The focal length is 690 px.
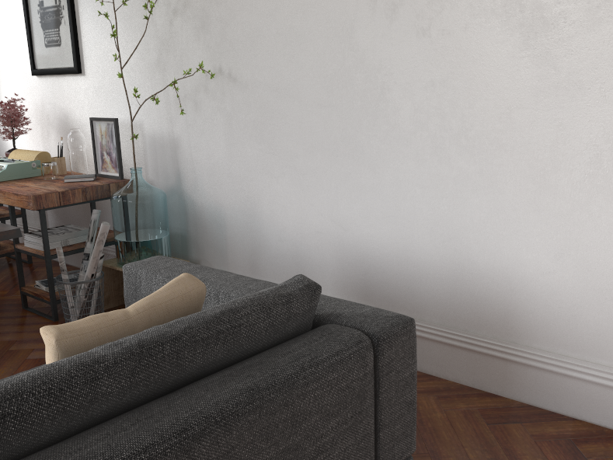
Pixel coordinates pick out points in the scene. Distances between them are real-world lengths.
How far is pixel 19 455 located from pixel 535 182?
2.05 m

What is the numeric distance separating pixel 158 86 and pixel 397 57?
1.70 m

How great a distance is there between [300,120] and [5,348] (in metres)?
1.94

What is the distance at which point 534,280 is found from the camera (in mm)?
2727

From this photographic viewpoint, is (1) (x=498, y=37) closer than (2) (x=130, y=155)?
Yes

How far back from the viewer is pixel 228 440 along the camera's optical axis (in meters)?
1.49

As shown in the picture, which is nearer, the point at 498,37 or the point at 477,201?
the point at 498,37

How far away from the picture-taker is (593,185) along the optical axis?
2505 millimetres

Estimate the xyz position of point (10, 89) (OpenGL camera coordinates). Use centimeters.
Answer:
(-228, 108, -530)

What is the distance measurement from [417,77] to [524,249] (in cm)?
84

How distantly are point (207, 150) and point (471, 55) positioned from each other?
1.69 m

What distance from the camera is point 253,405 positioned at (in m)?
1.55

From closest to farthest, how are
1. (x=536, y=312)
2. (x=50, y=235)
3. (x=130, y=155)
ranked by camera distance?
(x=536, y=312)
(x=50, y=235)
(x=130, y=155)

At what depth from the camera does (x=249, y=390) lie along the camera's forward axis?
5.16 ft

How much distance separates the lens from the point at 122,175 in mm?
4192

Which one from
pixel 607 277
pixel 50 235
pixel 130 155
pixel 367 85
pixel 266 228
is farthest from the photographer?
pixel 130 155

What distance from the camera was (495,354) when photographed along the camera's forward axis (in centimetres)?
288

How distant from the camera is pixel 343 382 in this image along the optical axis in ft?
5.85

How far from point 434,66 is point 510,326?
3.66 feet

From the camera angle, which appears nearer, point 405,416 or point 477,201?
point 405,416

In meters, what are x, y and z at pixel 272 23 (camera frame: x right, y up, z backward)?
(-0.17, 1.01, -3.39)

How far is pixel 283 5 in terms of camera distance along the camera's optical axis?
3.32m

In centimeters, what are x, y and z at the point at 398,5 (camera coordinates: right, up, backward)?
(38, 94, -290)
